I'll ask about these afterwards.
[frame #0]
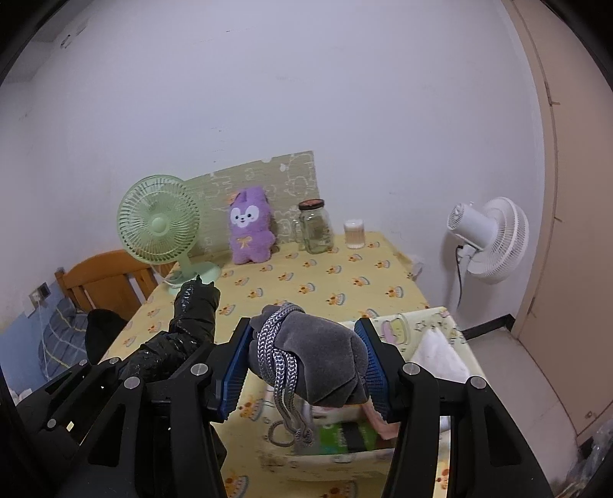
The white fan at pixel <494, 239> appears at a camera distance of 53 cm.
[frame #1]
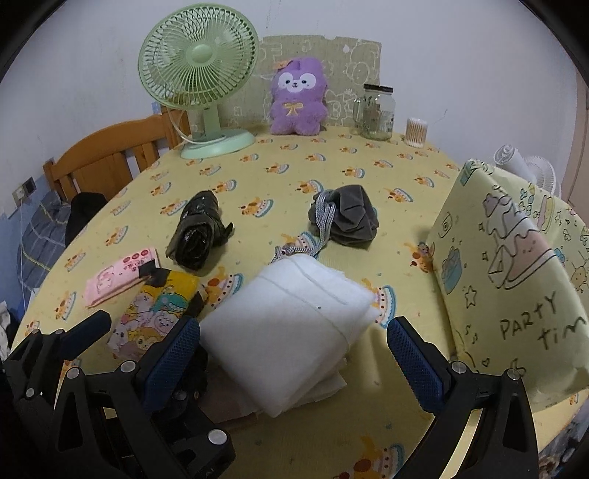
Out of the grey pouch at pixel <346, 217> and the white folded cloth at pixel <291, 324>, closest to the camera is the white folded cloth.
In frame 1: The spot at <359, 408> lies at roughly 10 cm from the camera.
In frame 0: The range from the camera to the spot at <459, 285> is 68 cm.
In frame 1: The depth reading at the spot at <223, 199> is 27 cm.
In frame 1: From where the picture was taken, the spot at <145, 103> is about 49 cm away.
